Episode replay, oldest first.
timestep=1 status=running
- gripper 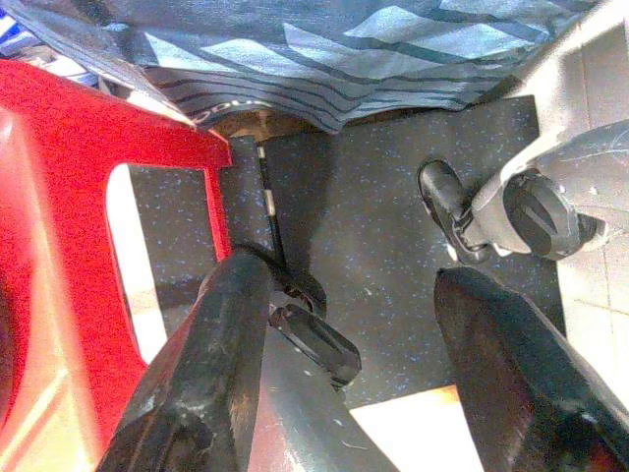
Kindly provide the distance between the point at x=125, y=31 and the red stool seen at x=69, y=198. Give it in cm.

14.9cm

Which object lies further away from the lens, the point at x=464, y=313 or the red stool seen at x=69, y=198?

The red stool seen at x=69, y=198

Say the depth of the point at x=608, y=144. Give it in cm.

26.0cm

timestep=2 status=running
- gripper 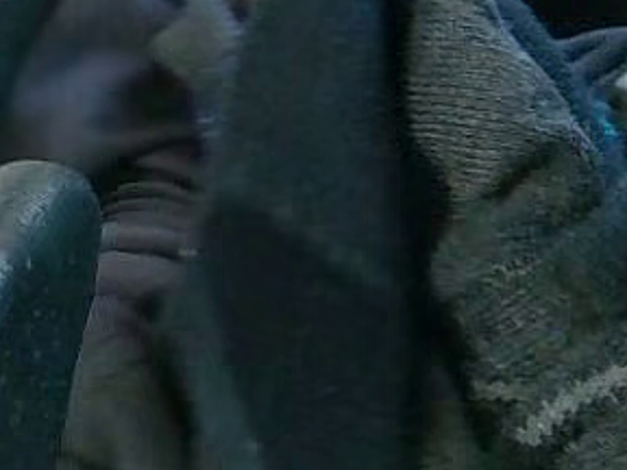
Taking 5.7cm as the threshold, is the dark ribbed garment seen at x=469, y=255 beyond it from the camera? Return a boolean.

True

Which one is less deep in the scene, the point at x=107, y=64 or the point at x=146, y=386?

The point at x=146, y=386

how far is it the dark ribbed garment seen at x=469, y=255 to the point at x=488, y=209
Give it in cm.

0.7cm

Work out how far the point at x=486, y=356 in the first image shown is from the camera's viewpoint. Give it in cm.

7.4cm

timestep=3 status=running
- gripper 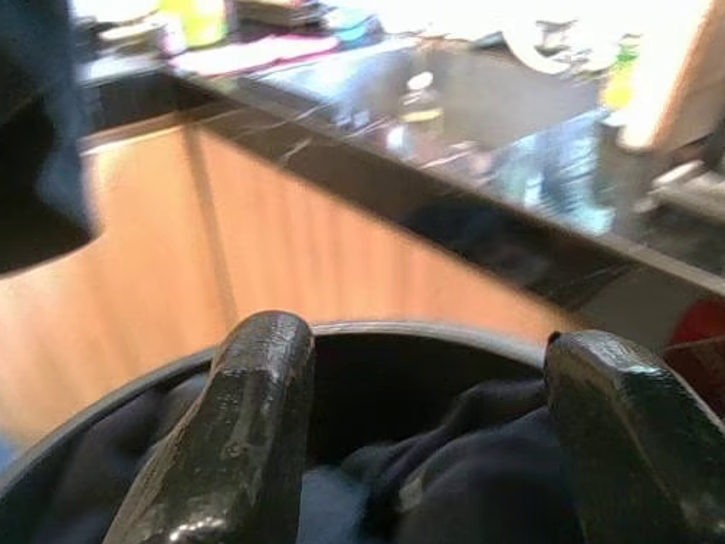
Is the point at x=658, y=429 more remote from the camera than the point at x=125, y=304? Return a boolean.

False

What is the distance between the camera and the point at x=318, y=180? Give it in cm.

84.8cm

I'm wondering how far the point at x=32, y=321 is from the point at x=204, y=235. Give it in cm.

35.2cm

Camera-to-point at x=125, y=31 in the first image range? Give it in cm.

30.9cm

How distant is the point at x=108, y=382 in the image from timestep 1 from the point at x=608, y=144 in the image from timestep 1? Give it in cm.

35.5cm

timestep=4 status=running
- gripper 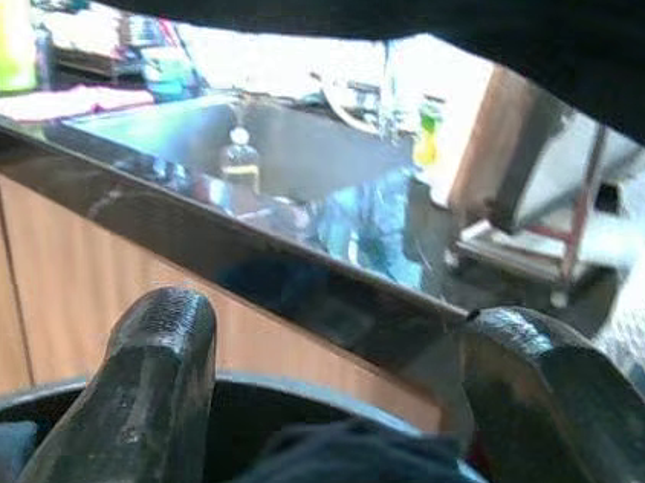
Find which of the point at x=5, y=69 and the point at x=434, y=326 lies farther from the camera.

The point at x=5, y=69

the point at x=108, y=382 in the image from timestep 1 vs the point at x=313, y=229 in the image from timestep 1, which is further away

The point at x=313, y=229 in the image from timestep 1

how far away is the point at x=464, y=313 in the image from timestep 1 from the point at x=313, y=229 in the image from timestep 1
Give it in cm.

60.7cm

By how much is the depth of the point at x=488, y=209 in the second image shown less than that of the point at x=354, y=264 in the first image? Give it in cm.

58.0cm

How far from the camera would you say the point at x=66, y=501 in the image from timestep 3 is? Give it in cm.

24.0cm

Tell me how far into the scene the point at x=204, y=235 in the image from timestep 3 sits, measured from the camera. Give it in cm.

121.2cm

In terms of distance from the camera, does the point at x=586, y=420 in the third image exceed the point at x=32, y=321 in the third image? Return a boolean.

False

